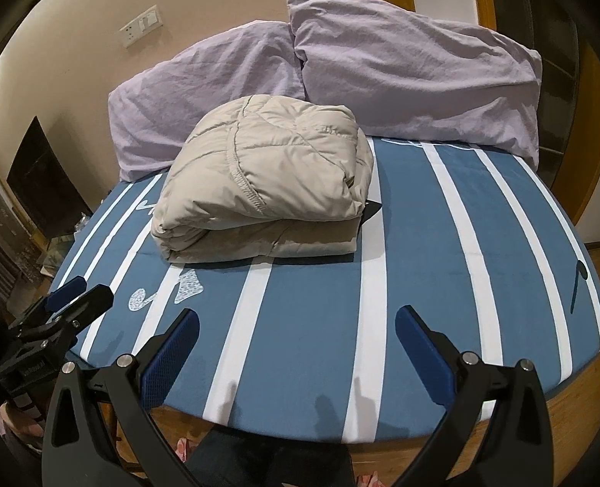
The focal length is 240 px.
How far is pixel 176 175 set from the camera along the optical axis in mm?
266

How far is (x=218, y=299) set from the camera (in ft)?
0.843

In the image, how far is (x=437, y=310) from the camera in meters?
0.199

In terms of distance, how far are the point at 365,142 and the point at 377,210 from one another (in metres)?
0.092

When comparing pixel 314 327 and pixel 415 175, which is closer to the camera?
pixel 314 327

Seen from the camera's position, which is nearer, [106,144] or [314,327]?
[314,327]

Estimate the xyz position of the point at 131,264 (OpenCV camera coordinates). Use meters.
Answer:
(-0.287, 0.036, 0.328)

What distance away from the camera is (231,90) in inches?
17.04

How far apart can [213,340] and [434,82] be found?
56.0cm

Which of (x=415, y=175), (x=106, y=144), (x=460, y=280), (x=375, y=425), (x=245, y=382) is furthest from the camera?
(x=106, y=144)

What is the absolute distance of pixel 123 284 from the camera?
300mm

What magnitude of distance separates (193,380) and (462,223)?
373 mm

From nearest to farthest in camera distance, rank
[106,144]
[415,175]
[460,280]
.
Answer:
[460,280]
[415,175]
[106,144]

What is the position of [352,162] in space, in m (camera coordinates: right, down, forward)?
(0.055, -0.085, 0.234)

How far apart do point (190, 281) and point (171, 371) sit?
0.226 m

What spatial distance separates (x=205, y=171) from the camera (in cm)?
23.2

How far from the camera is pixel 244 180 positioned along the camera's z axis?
0.221 metres

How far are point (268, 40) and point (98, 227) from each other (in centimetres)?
61.3

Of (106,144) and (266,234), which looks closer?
(266,234)

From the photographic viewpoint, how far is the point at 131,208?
0.463 m

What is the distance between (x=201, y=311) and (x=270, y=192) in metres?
0.156

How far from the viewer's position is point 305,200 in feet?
0.710

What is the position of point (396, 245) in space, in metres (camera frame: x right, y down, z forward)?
(0.113, 0.002, 0.262)
